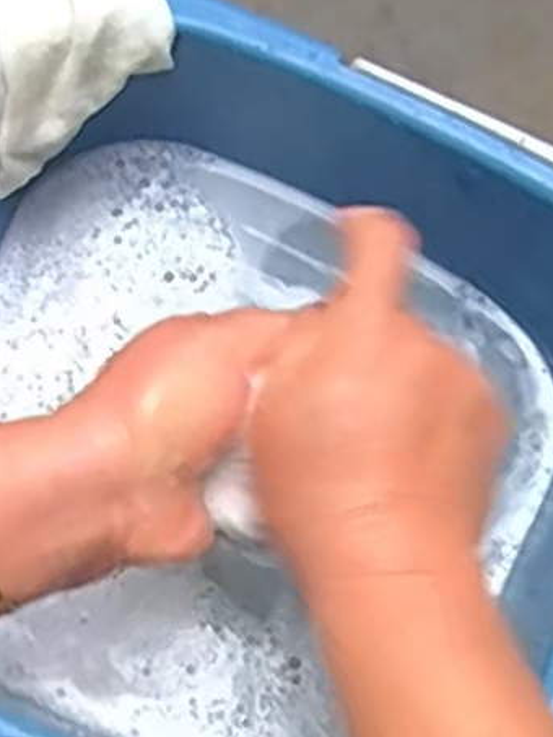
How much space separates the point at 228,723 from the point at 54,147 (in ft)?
0.862

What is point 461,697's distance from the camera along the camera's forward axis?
318 millimetres

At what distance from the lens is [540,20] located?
104.9 cm

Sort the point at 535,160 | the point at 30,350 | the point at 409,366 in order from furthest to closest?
the point at 30,350, the point at 535,160, the point at 409,366

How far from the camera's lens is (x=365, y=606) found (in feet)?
1.102

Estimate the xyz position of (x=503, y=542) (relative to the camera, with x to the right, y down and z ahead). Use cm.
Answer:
(9.7, 7.5, 50.0)

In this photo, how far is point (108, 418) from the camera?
35.6 centimetres

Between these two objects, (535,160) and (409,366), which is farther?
(535,160)

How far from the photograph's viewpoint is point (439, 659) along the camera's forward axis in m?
0.324

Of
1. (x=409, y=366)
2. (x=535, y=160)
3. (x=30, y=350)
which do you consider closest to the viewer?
(x=409, y=366)

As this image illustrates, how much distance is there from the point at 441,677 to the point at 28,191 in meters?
0.329

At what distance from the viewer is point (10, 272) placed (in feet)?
1.745

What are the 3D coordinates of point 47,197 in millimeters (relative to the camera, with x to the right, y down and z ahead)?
(-116, -87, 545)

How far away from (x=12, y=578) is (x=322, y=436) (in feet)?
0.358

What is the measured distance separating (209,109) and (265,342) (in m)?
0.203

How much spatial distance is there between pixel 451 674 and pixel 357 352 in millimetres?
98

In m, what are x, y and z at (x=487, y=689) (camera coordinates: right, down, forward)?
(0.057, 0.089, 0.320)

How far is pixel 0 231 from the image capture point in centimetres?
52.7

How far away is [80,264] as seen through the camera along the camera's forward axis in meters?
0.535

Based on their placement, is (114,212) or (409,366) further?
(114,212)

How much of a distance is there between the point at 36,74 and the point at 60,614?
23.8 centimetres

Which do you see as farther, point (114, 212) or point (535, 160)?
point (114, 212)

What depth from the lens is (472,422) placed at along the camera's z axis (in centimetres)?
37.1
